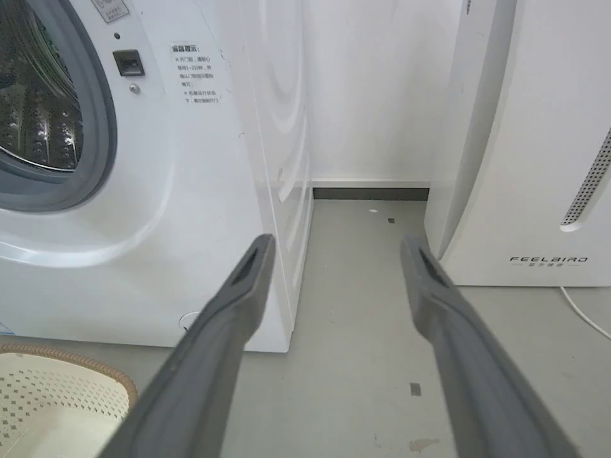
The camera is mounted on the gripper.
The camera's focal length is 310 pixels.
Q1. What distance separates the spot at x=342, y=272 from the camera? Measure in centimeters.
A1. 72.7 cm.

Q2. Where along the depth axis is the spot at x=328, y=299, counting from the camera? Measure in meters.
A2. 0.669 m.

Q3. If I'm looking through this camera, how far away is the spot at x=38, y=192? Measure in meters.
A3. 0.409 m.

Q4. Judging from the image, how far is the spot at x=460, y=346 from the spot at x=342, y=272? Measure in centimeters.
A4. 66.4 cm.

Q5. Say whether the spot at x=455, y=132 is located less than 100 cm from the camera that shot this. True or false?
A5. True.

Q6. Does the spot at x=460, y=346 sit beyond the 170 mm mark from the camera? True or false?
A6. False.

